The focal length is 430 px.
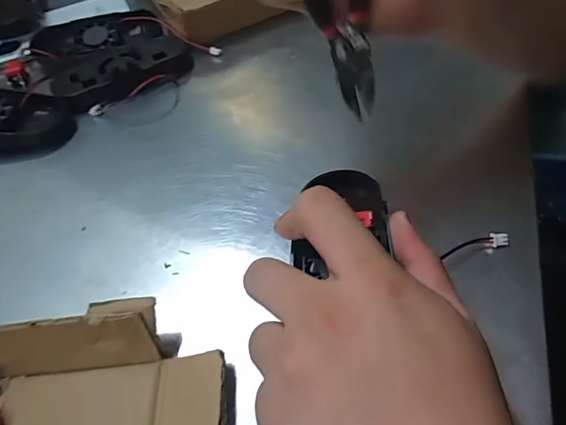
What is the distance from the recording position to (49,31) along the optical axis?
0.42 meters

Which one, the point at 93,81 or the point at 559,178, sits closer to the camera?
the point at 93,81

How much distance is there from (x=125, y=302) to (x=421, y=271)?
14.3 cm

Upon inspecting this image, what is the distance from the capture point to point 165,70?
1.218ft

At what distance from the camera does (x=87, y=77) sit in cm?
37.0

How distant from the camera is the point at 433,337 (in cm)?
15.3

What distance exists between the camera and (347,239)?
0.17 meters

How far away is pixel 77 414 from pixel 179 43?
0.30 m

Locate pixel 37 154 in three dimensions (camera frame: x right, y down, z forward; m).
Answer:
(-0.189, -0.045, 0.346)

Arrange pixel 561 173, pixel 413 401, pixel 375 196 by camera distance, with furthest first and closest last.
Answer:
pixel 561 173 > pixel 375 196 > pixel 413 401

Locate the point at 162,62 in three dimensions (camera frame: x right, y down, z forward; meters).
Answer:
(-0.101, -0.127, 0.367)

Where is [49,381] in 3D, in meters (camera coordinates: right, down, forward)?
(-0.115, 0.084, 0.225)

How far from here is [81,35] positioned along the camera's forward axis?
1.335 feet

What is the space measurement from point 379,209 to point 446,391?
111mm

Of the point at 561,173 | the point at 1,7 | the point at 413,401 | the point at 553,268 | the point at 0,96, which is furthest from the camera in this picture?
the point at 561,173

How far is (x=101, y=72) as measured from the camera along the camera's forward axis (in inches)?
14.56

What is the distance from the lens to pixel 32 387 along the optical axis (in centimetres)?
22.4

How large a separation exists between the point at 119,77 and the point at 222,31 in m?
0.10

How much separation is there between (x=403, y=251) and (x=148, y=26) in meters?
0.35

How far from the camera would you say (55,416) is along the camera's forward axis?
0.21 metres

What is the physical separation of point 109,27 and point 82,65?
2.16 inches

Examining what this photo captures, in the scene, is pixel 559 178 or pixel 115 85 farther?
pixel 559 178

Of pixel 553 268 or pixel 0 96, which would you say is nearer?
pixel 0 96
